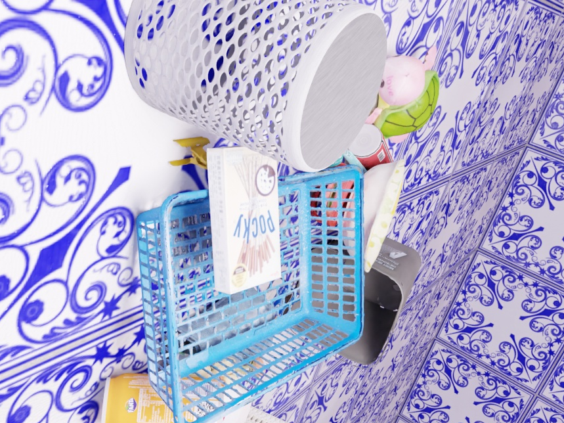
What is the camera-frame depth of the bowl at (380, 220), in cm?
97.8
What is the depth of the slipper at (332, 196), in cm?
98.2
